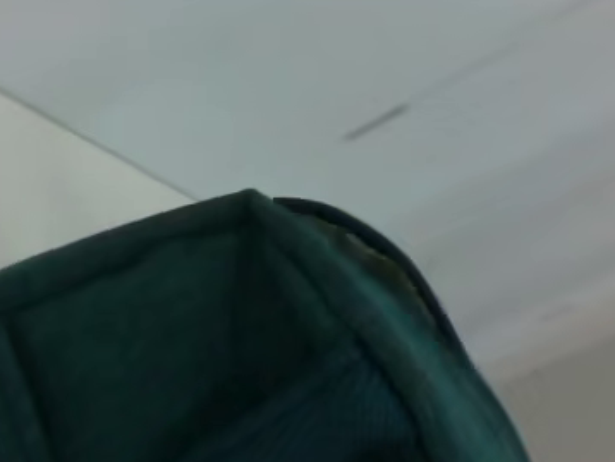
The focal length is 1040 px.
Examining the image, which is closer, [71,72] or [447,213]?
[71,72]

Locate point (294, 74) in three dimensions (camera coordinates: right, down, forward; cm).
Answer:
(-0.7, -8.6, 57.4)

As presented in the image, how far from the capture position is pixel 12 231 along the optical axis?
45.2 centimetres

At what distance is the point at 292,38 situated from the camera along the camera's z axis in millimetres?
541

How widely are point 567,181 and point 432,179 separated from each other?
15.8cm

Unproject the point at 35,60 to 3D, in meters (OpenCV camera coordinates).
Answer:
(-0.128, -0.080, 0.483)

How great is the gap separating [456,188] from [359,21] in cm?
28.3

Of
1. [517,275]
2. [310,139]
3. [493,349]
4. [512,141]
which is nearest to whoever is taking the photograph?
[310,139]

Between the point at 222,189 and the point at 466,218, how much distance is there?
0.896ft

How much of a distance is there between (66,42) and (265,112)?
0.498ft

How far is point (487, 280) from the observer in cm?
106.4

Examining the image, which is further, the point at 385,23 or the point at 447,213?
the point at 447,213

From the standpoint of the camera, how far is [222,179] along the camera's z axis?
0.660 metres

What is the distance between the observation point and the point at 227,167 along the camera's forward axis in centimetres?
64.8

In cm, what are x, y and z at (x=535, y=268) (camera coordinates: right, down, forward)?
(22.7, 3.8, 108.4)

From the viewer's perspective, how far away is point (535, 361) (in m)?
1.506

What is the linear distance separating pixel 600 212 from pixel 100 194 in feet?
1.877

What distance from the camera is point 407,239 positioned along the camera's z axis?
87.6cm

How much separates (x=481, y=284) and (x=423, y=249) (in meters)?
0.173

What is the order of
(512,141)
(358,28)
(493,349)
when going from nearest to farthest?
(358,28) → (512,141) → (493,349)

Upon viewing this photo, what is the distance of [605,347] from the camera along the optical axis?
155.4 centimetres

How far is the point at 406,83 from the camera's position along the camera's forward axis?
0.628 meters

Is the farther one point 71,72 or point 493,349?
point 493,349
